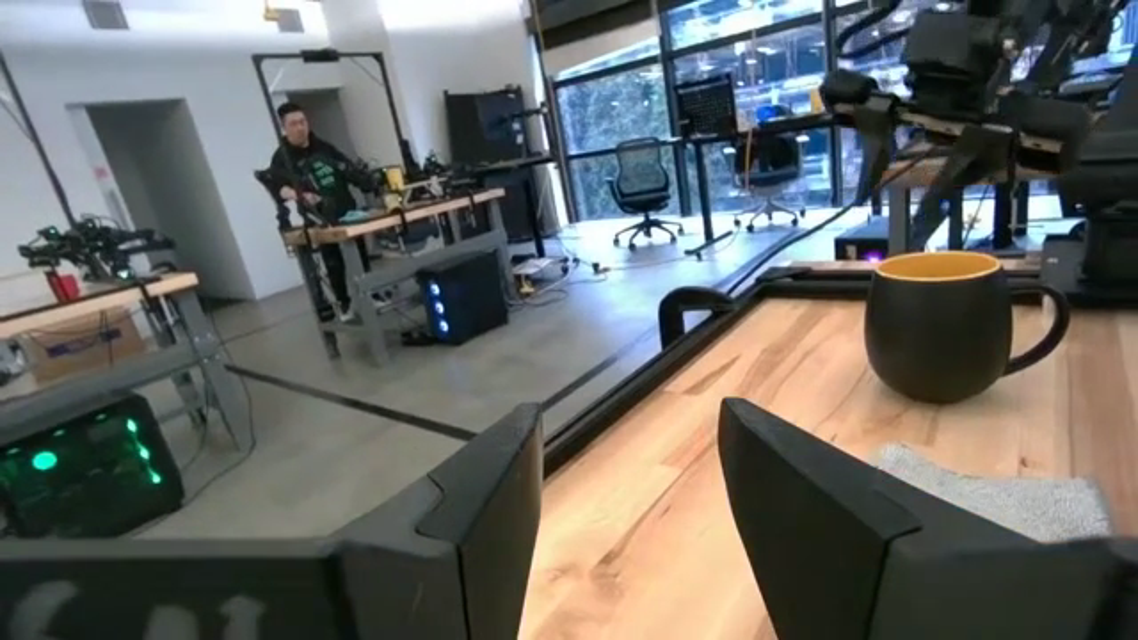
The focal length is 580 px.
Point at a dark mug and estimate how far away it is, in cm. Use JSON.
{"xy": [937, 304], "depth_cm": 42.4}
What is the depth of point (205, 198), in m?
4.34
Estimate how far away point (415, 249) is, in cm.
342.9
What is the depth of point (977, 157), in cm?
42.1
